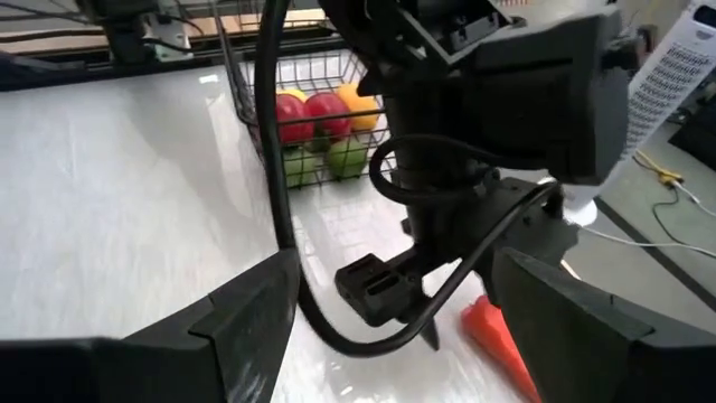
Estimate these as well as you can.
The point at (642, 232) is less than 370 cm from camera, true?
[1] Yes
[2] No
1
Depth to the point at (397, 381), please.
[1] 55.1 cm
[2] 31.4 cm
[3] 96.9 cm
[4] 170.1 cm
2
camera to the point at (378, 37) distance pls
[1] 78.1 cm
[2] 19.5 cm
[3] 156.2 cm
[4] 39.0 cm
2
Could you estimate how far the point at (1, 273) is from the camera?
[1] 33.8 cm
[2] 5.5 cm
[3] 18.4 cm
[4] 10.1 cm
1
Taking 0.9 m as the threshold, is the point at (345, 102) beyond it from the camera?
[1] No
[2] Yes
1
